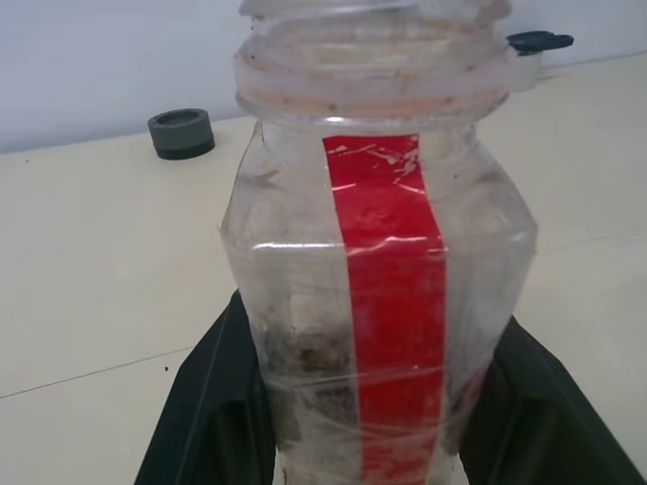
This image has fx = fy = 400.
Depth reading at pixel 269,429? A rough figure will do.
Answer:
3 inches
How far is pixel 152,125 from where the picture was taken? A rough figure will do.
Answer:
18 inches
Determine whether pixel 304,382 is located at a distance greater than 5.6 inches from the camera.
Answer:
no
